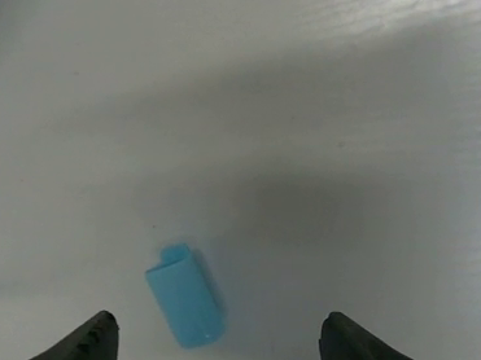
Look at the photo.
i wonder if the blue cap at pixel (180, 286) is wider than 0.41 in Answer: yes
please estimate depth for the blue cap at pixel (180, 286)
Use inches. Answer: 8.5
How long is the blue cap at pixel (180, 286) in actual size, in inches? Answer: 1.8
